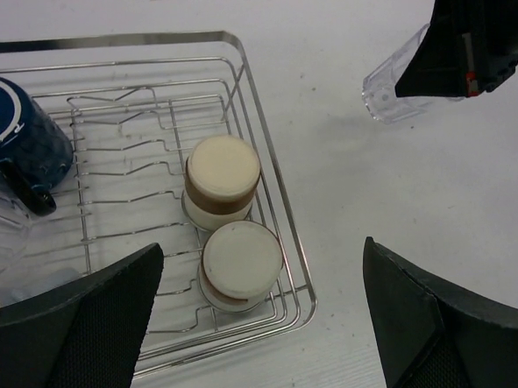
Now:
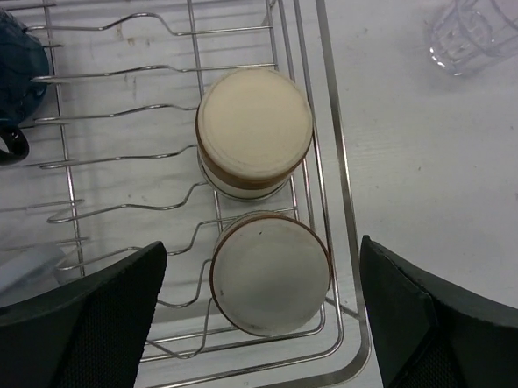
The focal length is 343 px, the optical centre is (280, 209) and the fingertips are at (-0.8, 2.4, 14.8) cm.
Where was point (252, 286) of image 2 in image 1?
[231, 264]
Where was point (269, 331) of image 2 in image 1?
[245, 293]
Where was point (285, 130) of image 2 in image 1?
[243, 167]
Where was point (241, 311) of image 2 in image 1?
[225, 281]
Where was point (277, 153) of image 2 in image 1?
[240, 181]
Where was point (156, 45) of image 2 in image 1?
[147, 137]
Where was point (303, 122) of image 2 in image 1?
[254, 162]
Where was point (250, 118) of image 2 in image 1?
[221, 162]
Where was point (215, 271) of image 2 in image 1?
[205, 257]
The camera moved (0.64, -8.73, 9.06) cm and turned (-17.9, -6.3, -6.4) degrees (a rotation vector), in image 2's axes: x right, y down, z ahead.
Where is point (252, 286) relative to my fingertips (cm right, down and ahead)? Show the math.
In image 1: (231, 264)
Lens distortion: small
Corrected for the turn = (231, 264) rotated by (17.9, 6.3, 6.4) degrees = (269, 152)
Parallax in y = 152 - 286 = -134 px
Pixels from centre = 152 - 209 = -57 px
Depth = (focal length · move down - pixels from centre · move ahead) / parallax = (343 · (-8.73) - (-57) · 9.06) / (-134) = (-2994.39 - (-516.42)) / (-134) = -2477.97 / (-134) = 18.5 cm
Right of the camera = (x - centre x) · depth / focal length = (252 - 280) · 18.5 / 343 = -1.5 cm
Down from the camera = (y - centre y) · depth / focal length = (286 - 209) · 18.5 / 343 = 4.2 cm
From the fingertips = (right, down, depth) - fingertips = (-1.5, 4.2, 18.5) - (-0.8, 2.4, 14.8) = (-0.7, 1.8, 3.7) cm
Between the fingers? no
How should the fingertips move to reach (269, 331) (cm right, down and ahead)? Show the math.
In image 1: (245, 293)
Lens distortion: small
Corrected for the turn = (245, 293) rotated by (17.9, 6.3, 6.4) degrees = (281, 182)
Parallax in y = 182 - 331 = -149 px
Pixels from centre = 182 - 209 = -27 px
Depth = (focal length · move down - pixels from centre · move ahead) / parallax = (343 · (-8.73) - (-27) · 9.06) / (-149) = (-2994.39 - (-244.62)) / (-149) = -2749.77 / (-149) = 18.5 cm
Right of the camera = (x - centre x) · depth / focal length = (269 - 280) · 18.5 / 343 = -0.6 cm
Down from the camera = (y - centre y) · depth / focal length = (331 - 209) · 18.5 / 343 = 6.6 cm
From the fingertips = (right, down, depth) - fingertips = (-0.6, 6.6, 18.5) - (-0.8, 2.4, 14.8) = (0.2, 4.2, 3.7) cm
Between the fingers? no
